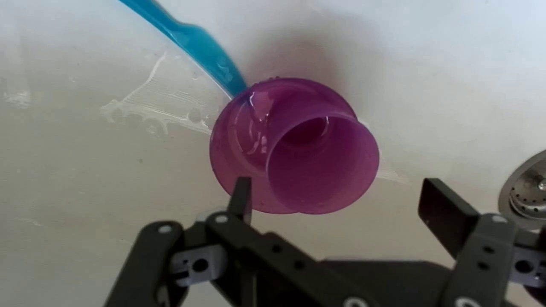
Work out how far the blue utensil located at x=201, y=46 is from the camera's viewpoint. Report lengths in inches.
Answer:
~9.8 inches.
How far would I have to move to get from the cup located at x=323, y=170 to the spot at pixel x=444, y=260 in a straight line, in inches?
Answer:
~8.8 inches.
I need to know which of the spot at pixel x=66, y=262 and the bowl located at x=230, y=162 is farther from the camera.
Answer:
The spot at pixel x=66, y=262.
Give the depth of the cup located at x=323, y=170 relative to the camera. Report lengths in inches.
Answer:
~10.6 inches.
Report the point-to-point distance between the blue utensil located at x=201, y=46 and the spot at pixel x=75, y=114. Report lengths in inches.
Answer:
~5.1 inches.
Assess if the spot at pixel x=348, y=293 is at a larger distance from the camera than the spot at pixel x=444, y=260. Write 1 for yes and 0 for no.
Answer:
0
